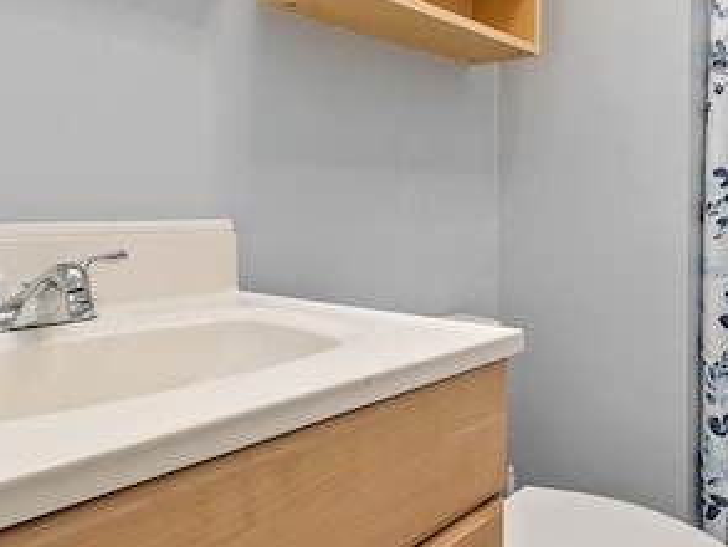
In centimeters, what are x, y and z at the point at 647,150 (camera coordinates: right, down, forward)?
(62, -27, 143)

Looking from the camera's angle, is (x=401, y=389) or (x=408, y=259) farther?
(x=408, y=259)

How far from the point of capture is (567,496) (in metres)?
1.37

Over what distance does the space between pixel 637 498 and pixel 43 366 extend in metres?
1.23

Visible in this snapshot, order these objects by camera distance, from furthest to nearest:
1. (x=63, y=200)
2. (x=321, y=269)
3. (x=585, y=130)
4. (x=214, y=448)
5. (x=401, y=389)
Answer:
1. (x=585, y=130)
2. (x=321, y=269)
3. (x=63, y=200)
4. (x=401, y=389)
5. (x=214, y=448)

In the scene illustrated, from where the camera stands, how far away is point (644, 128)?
56.1 inches

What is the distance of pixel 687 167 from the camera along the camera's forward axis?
1.37 metres

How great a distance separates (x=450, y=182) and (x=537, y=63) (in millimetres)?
375

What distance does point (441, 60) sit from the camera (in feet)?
4.89

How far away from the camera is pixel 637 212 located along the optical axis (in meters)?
1.45

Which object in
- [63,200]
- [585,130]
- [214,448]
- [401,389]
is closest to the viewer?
[214,448]

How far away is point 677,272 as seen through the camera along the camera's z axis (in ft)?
4.59

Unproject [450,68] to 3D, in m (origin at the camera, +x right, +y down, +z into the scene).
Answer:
(0.20, -0.47, 1.52)

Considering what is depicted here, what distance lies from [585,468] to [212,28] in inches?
47.6

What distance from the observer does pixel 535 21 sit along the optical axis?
54.7 inches

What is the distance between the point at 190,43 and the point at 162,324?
1.42 feet

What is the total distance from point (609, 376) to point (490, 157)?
0.59m

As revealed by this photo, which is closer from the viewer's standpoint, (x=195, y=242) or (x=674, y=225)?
(x=195, y=242)

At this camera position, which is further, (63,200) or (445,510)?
(63,200)

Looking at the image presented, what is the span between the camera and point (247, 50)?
1.13 meters

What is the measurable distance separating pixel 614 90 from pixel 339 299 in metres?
0.77

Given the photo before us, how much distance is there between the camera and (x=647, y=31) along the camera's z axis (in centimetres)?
140

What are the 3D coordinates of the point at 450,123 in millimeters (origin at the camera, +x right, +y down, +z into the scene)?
(203, -345, 1533)
